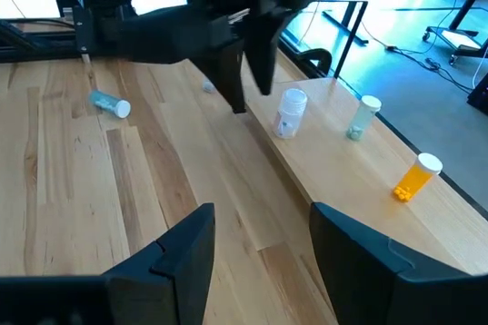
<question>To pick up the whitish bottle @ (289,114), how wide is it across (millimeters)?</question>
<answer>Around 36 mm</answer>
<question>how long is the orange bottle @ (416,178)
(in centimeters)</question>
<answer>Around 6.8 cm</answer>
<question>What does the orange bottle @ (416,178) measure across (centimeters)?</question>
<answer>Around 2.4 cm</answer>
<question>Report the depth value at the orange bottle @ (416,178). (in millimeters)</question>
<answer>Around 329 mm</answer>
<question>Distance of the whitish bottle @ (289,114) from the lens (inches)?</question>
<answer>Around 15.0 in</answer>
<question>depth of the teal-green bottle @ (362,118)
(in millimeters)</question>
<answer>Around 403 mm</answer>
